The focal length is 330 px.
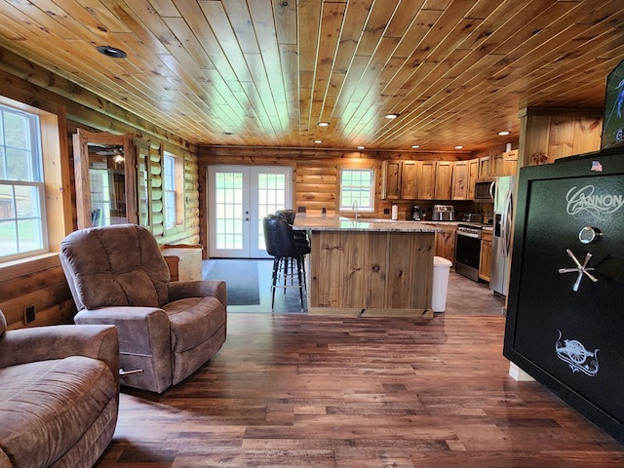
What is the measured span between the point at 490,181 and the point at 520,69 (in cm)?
338

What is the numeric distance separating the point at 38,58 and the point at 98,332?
7.13ft

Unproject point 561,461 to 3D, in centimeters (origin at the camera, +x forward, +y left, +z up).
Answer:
(162, -123, -112)

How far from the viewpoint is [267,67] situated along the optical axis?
2525 millimetres

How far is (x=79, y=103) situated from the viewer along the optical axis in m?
3.10

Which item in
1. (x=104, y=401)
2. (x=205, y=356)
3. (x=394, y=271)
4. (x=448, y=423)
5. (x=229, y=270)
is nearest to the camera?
(x=104, y=401)

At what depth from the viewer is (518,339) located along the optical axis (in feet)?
7.50

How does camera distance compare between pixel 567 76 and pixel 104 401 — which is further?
pixel 567 76

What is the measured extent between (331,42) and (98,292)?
88.5 inches

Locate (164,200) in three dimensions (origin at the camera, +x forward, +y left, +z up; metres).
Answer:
(4.98, 2.24, 0.51)

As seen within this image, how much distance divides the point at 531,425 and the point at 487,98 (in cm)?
282

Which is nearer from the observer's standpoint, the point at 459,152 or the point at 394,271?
the point at 394,271

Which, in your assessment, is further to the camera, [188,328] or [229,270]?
[229,270]

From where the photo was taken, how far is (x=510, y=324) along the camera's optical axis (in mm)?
2359

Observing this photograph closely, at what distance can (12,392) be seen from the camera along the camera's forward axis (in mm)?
1338

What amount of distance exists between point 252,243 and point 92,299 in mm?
4723

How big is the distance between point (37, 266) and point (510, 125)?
5.41 metres

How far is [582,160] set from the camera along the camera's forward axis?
178 cm

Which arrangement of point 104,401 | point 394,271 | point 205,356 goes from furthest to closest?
point 394,271 > point 205,356 > point 104,401

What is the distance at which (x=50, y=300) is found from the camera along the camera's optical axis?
2.73 metres

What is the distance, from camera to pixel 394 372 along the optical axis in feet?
7.91

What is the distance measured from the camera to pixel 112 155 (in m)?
3.34

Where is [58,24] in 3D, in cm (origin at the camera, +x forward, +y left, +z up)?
(195, 151, 124)
